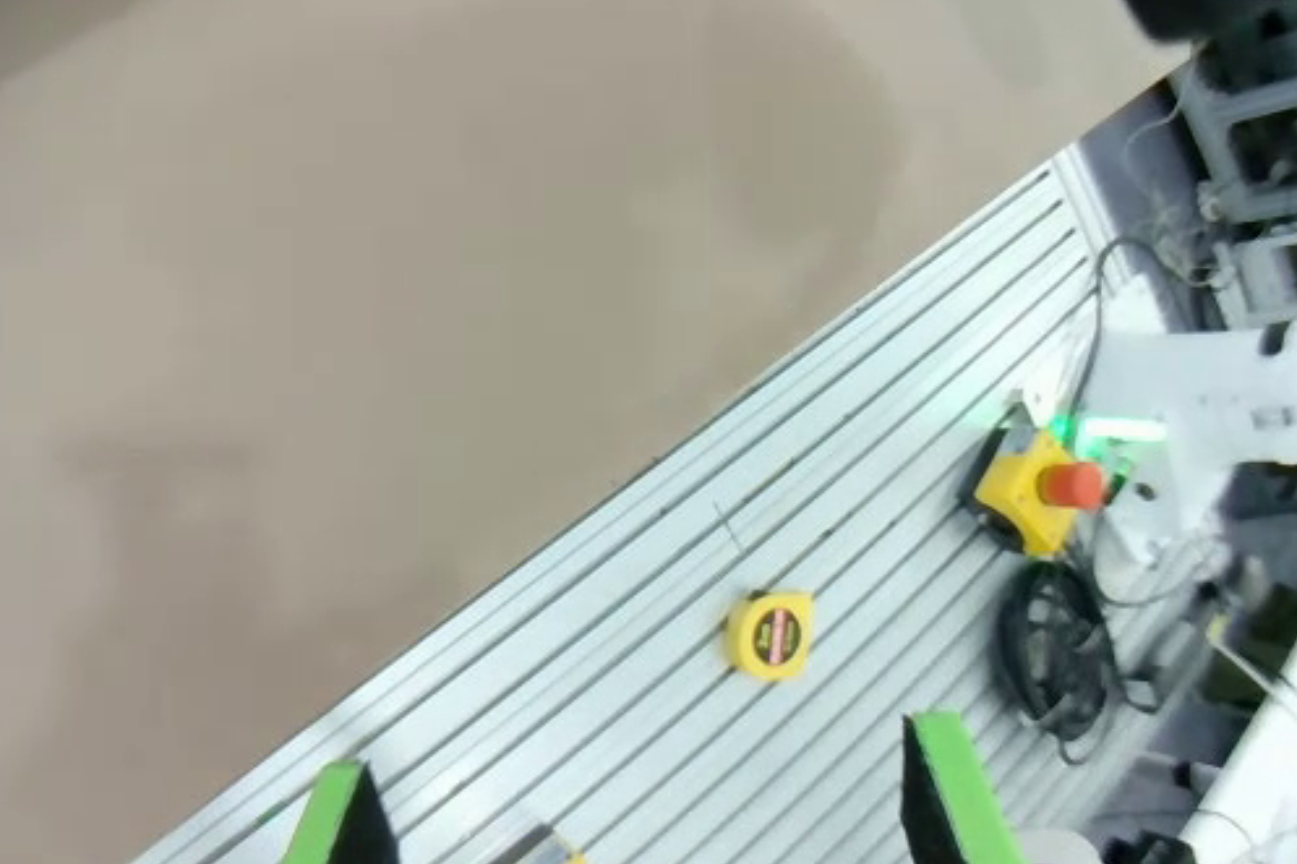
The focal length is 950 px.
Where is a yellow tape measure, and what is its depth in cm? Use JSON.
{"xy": [771, 630], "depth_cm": 63.2}
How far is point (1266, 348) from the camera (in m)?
0.63
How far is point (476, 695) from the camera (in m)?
0.56
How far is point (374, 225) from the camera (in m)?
0.39
